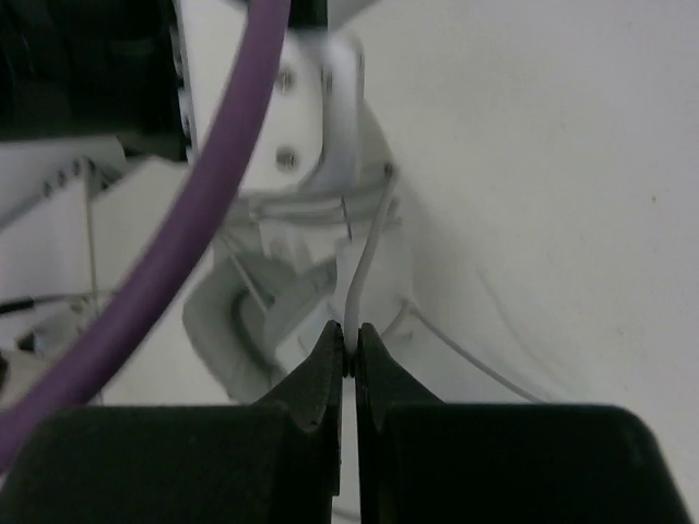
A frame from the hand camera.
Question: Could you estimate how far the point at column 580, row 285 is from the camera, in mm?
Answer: Roughly 303mm

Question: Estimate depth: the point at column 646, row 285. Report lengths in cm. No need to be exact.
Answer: Roughly 29cm

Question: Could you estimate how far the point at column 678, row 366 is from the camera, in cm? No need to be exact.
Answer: Roughly 26cm

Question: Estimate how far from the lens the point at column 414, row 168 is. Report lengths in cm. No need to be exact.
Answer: Roughly 39cm

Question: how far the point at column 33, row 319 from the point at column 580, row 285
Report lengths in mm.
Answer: Roughly 587mm

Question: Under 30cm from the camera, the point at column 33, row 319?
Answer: No

